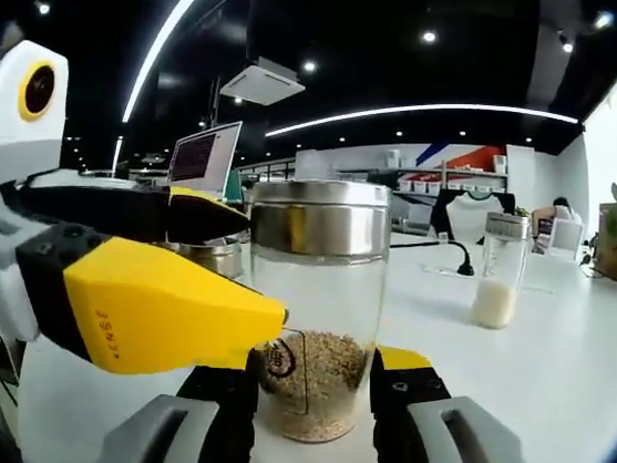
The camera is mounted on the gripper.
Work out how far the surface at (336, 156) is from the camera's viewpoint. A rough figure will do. approximately 588cm
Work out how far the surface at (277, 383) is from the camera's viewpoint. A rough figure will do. approximately 8cm
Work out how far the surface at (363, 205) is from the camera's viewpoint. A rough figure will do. approximately 7cm
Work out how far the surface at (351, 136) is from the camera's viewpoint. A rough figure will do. approximately 555cm
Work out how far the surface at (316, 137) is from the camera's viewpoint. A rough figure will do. approximately 578cm
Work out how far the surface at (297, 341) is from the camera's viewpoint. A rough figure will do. approximately 7cm
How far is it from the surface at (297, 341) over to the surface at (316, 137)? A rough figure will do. approximately 623cm
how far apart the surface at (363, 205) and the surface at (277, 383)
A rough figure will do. approximately 7cm
